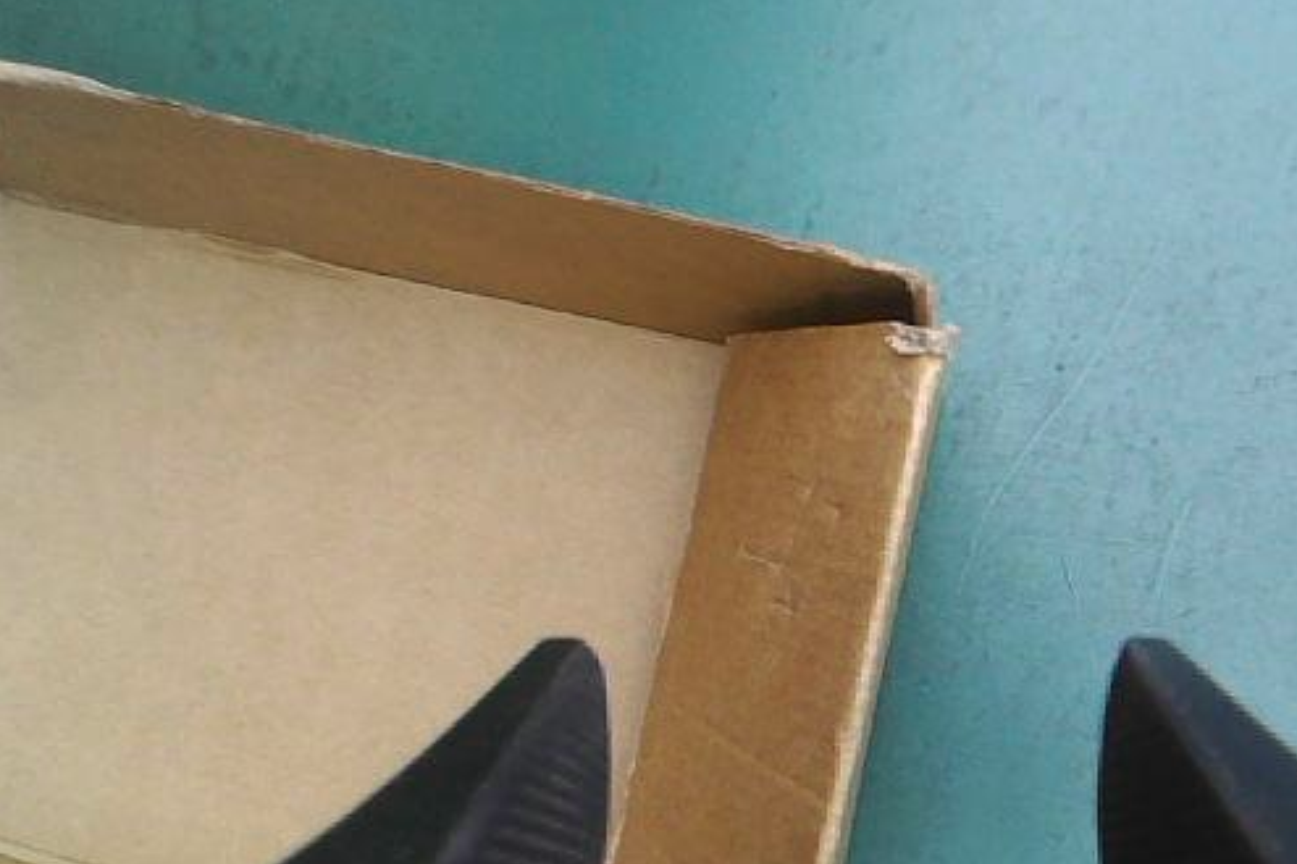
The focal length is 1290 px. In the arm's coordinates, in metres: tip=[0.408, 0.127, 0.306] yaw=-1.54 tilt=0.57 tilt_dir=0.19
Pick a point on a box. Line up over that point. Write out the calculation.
Box: pixel (358, 424)
Going straight down, the gripper lands at: (915, 685)
Offset right in the picture ~ -0.154 m
Offset up in the picture ~ 0.067 m
Picture right, in the arm's axes = (cos(yaw), sin(yaw)) = (cos(-1.54), sin(-1.54)) = (0.031, -1.000)
Picture up, in the arm's axes = (-sin(yaw), cos(yaw)) = (1.000, 0.031)
Move = offset right * picture right + offset up * picture up = -0.154 * (0.031, -1.000) + 0.067 * (1.000, 0.031) = (0.062, 0.156) m
New position = tip + move = (0.408, 0.127) + (0.062, 0.156) = (0.470, 0.283) m
Length of the move = sqrt(0.062**2 + 0.156**2) = 0.168 m
Lined up before moving (within 0.02 m)? 0.168 >= 0.02, so no
